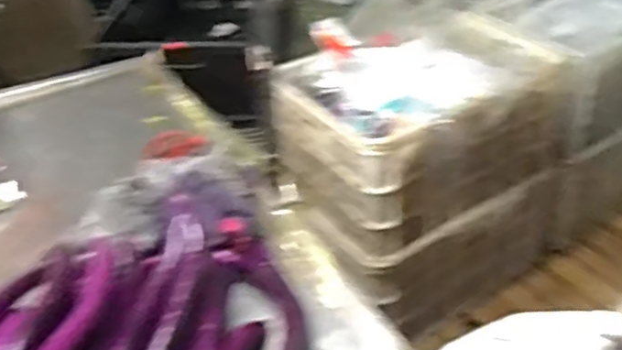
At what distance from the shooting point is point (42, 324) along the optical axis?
69.9cm

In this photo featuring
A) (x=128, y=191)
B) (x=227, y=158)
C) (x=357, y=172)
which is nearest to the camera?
(x=128, y=191)

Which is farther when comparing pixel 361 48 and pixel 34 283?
pixel 361 48

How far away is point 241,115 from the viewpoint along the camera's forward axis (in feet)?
4.851

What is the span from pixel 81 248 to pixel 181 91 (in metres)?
0.625

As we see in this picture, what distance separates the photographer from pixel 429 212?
1.390m

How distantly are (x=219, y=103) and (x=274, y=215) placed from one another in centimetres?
60.8

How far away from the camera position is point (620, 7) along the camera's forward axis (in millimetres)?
1700

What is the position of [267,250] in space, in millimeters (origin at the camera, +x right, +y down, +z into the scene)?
(-55, 102, 920)

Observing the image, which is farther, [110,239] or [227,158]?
[227,158]

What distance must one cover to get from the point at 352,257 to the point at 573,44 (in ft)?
2.775

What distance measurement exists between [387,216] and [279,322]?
0.566 metres

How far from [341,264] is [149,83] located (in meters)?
0.548

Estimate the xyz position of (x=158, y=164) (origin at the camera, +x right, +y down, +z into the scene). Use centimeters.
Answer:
(-22.6, -1.9, 104.8)

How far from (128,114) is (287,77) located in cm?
33.6

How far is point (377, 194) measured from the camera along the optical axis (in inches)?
51.11

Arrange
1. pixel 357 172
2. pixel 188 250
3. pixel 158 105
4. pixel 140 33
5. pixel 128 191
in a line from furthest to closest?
pixel 140 33 → pixel 158 105 → pixel 357 172 → pixel 128 191 → pixel 188 250

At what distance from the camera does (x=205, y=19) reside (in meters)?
2.066

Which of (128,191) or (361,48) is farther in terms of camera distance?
(361,48)

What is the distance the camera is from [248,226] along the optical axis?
3.028 ft

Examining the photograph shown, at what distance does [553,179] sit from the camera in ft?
5.313

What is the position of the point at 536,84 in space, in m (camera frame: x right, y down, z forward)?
(0.529, -0.212, 1.445)

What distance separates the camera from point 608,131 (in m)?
1.692
